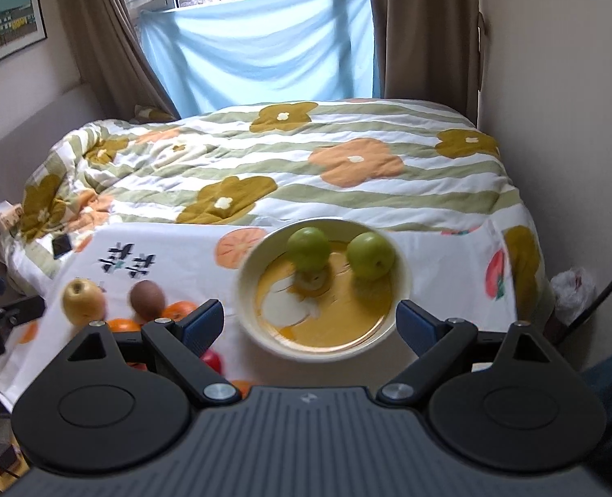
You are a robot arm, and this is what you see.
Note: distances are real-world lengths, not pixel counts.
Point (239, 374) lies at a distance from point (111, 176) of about 113.3 cm.
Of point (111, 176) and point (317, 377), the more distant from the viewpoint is point (111, 176).
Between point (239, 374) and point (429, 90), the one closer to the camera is point (239, 374).
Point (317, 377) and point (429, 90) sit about 143.8 cm from each other.
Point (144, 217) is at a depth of 87.4 cm.
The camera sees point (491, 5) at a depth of 76.1 cm.
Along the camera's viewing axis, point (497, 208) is 65.5 cm out.
